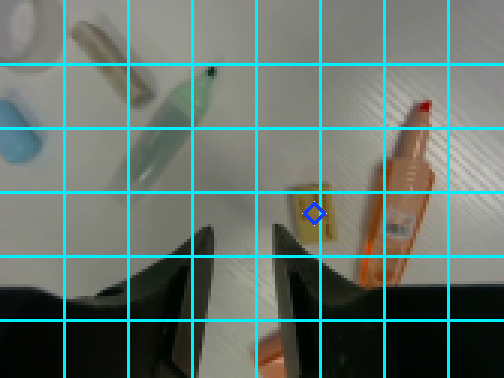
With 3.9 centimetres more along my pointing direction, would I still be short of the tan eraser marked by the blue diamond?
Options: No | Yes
No
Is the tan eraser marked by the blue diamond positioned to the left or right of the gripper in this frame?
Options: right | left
right
